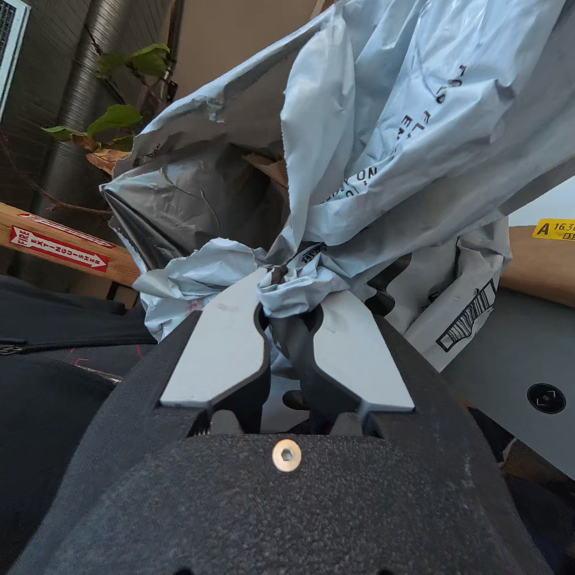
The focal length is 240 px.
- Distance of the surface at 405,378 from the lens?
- About 7.0 cm.
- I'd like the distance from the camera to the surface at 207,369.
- Its depth is about 7.2 cm.
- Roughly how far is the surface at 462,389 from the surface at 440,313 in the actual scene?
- Roughly 27.2 cm in a straight line.
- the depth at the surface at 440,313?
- Roughly 20.7 cm from the viewpoint.
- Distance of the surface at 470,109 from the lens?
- 6.8 cm from the camera.
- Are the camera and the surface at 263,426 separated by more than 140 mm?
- Yep.
